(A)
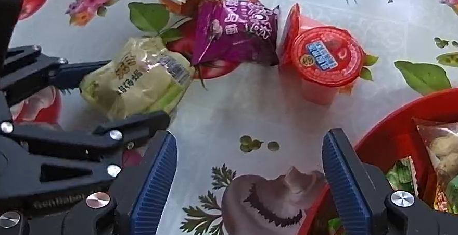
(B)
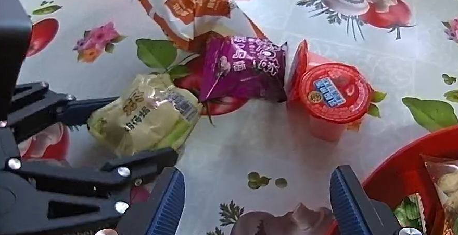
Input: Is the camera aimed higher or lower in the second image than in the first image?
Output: Higher
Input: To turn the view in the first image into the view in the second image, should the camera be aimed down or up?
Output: Up
